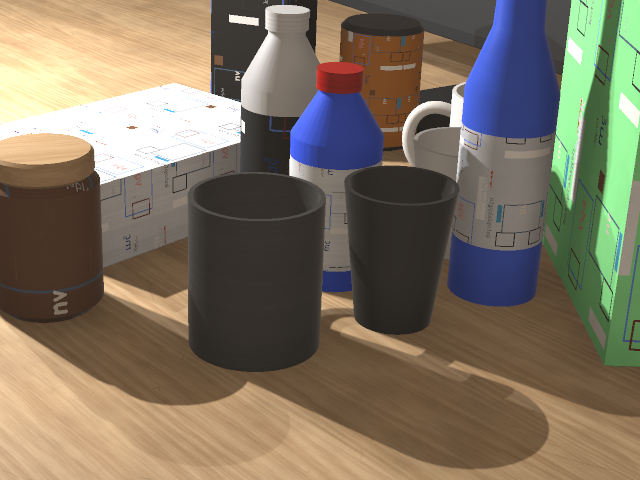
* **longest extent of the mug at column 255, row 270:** 121 mm
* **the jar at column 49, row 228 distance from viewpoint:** 686 mm
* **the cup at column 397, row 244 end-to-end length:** 106 mm
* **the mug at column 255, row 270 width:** 77 mm
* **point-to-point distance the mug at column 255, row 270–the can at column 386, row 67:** 414 mm
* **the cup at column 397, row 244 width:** 58 mm
